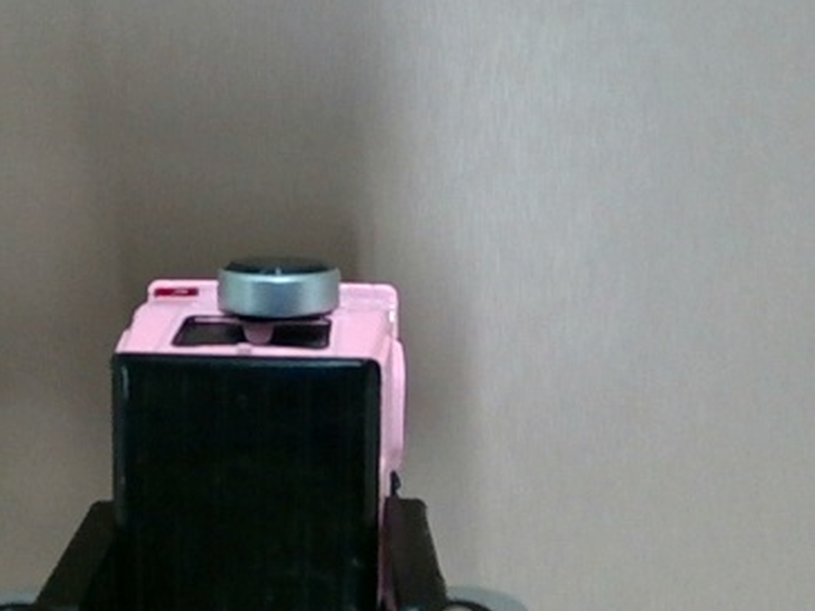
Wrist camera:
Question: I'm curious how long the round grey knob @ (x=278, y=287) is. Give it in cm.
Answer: 1.9

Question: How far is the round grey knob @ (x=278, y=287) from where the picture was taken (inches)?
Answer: 5.5

